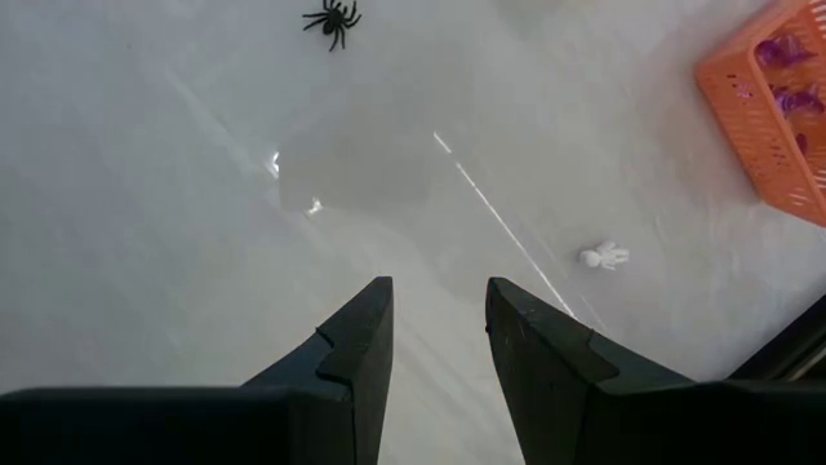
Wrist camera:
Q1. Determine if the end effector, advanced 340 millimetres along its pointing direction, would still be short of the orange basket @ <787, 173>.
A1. No

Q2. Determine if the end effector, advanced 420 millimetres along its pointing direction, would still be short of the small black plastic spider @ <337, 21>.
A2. No

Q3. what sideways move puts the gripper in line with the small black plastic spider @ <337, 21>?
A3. Around 56 millimetres left.

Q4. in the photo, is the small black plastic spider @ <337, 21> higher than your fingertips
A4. Yes.

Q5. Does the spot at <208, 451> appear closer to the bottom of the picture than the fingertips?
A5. Yes.

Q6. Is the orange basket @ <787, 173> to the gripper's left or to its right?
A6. Looks like right.

